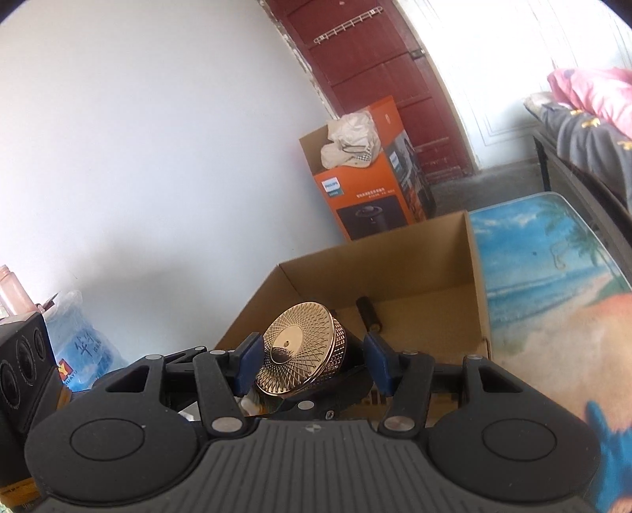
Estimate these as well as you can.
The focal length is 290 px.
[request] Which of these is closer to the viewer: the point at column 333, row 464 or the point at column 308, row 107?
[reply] The point at column 333, row 464
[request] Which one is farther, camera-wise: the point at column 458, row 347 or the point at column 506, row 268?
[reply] The point at column 506, row 268
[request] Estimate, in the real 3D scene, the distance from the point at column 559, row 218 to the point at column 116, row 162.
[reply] Approximately 1161 millimeters
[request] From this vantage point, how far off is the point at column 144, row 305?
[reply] Approximately 802 millimeters
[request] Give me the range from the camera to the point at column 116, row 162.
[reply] Approximately 763 millimeters
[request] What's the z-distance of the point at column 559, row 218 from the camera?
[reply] Approximately 361 millimeters
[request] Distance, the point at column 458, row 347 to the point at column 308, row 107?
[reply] Approximately 1827 millimeters
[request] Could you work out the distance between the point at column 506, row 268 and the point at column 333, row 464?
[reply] Approximately 415 millimeters
